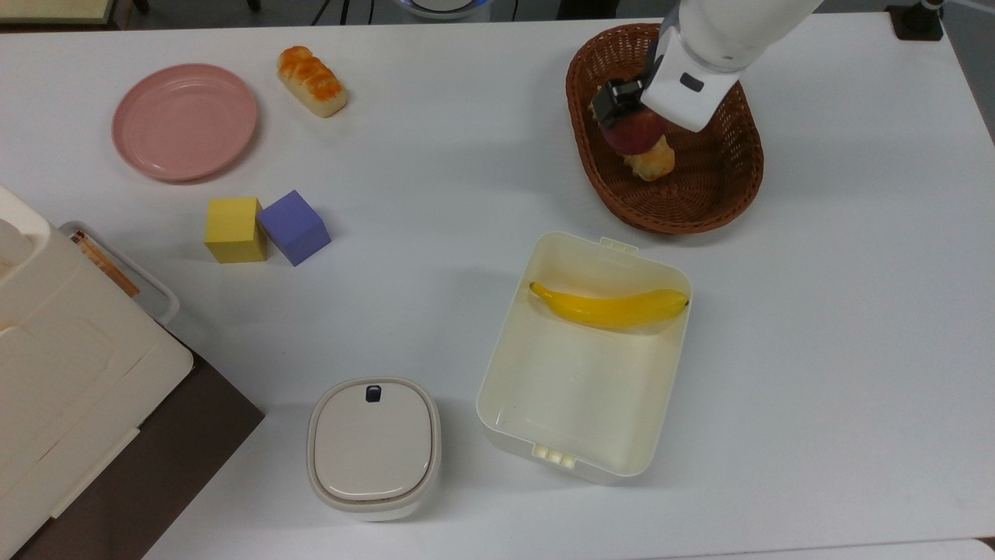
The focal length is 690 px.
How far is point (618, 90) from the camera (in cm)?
72.3
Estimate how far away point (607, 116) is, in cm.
75.8
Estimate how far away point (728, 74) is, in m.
0.623
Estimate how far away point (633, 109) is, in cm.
75.8
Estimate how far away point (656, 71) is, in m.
0.622
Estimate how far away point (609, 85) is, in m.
0.725
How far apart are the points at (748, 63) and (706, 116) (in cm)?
5.6
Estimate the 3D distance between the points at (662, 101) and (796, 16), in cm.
13.1
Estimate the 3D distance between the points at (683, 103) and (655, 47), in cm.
9.0
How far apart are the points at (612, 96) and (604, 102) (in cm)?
2.2
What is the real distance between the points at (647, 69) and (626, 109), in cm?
7.1
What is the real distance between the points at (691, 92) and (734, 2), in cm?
10.0
